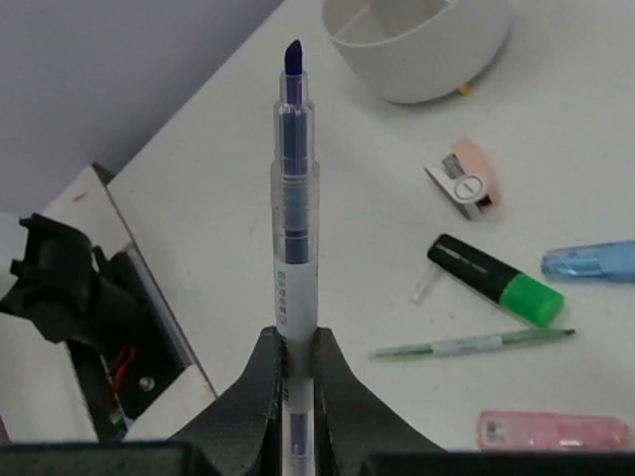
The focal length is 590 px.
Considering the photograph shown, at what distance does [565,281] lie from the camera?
1.283ft

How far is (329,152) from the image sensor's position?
570 mm

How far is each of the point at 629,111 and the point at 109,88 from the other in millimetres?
591

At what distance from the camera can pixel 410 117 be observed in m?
0.54

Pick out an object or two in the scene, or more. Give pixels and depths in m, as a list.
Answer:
- pinkish eraser (463, 179): 0.441 m
- thin green pen (468, 340): 0.404 m
- pastel blue marker (617, 258): 0.369 m
- pink marker (558, 428): 0.342 m
- green-ended black highlighter (493, 281): 0.401 m
- slim pen (295, 172): 0.111 m

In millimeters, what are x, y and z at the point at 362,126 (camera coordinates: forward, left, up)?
(566, -43, 107)

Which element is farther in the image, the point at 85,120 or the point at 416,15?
the point at 85,120

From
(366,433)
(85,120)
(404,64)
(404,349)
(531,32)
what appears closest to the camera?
(366,433)

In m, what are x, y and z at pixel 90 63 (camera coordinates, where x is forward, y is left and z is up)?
(0.716, 0.278, 0.214)

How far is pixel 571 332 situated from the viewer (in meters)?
0.37

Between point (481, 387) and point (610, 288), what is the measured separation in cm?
10.3

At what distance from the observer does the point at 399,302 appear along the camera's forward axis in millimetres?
450

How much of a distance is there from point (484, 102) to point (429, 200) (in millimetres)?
100

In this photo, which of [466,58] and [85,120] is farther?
[85,120]

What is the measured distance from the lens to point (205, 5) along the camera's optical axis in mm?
748

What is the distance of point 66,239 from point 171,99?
350 mm

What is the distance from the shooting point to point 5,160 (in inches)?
28.60

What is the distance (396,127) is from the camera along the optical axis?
541 millimetres
